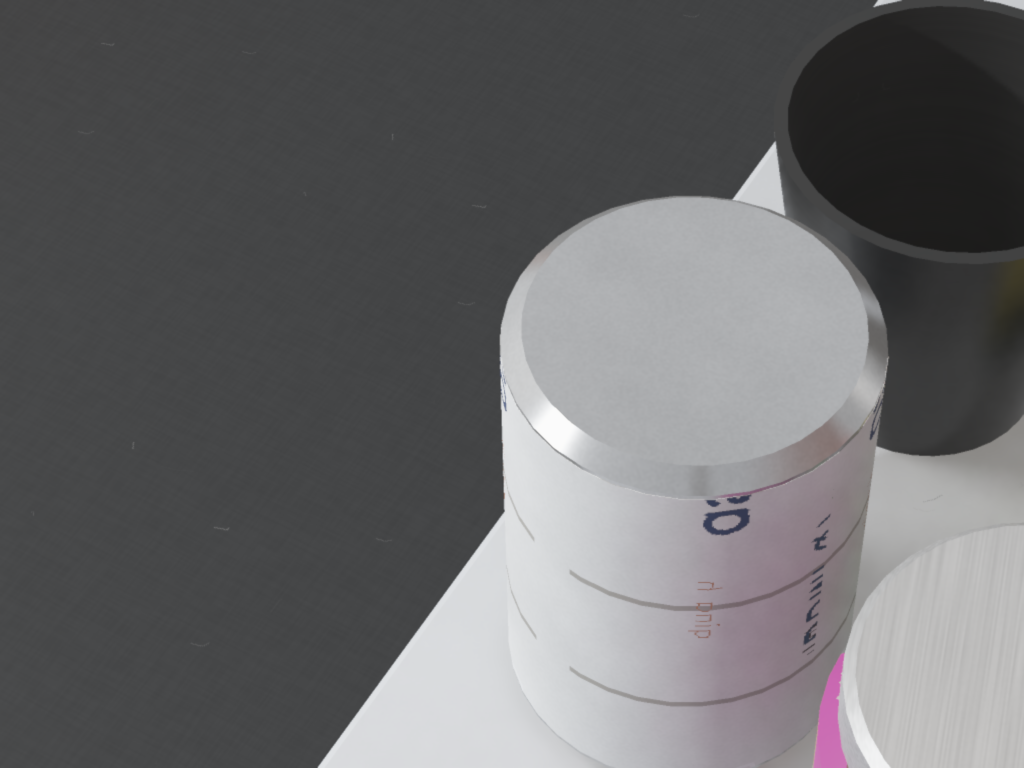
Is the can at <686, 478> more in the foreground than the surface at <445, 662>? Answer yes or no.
yes

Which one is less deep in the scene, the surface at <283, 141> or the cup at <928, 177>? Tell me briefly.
The cup at <928, 177> sits closer.

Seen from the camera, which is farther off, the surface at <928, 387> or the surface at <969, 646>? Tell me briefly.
Probably the surface at <928, 387>.

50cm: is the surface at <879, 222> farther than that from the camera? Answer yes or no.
yes

